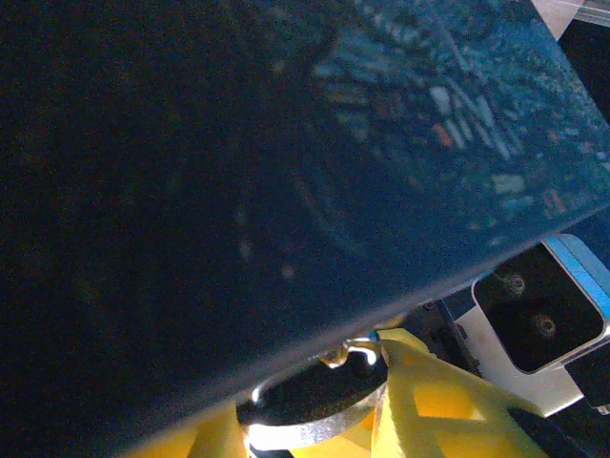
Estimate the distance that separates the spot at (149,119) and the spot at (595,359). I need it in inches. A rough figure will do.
roughly 6in
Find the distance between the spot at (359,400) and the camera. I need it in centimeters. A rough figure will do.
It's 7cm away.
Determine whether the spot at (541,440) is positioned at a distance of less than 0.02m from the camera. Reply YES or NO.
NO
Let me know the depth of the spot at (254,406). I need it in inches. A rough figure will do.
3in, roughly.
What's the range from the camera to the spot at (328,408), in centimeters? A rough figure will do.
It's about 6cm away.
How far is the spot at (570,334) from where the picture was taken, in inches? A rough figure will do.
5in or so.
